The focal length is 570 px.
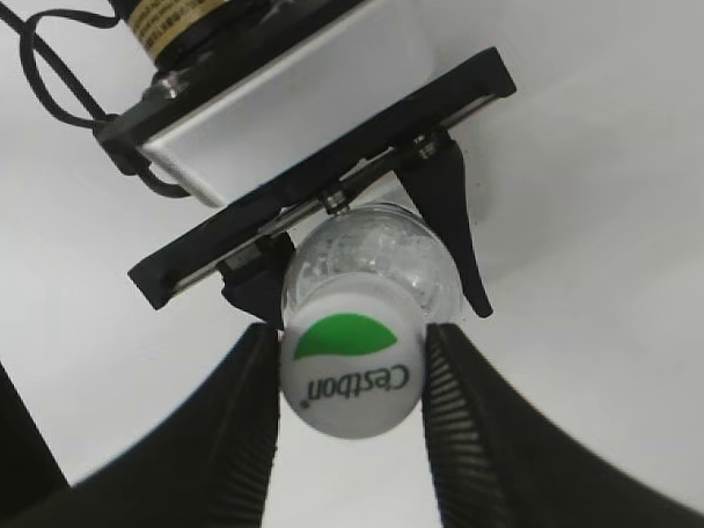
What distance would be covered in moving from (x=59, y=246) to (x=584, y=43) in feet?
0.94

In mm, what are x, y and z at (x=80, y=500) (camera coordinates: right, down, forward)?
(-30, 26, 65)

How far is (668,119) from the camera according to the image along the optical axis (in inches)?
10.25

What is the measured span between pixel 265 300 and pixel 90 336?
0.513 ft

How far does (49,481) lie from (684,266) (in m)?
0.35

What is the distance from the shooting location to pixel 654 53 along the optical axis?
0.26 m

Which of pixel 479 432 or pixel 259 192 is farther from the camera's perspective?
pixel 259 192

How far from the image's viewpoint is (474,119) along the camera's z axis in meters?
0.27

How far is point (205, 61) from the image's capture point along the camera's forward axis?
128mm

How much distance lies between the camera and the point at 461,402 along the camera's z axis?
0.296 feet

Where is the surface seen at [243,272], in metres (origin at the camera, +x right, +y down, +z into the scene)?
(-0.039, 0.003, 0.207)

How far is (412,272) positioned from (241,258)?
0.08m

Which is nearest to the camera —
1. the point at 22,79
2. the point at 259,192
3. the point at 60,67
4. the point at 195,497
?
the point at 195,497

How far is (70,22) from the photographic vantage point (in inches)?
11.70

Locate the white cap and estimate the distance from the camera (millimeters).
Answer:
[350,372], 109 millimeters

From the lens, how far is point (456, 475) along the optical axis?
0.10m

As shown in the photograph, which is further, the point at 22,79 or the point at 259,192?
the point at 22,79

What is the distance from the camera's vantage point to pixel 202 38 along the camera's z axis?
176 mm
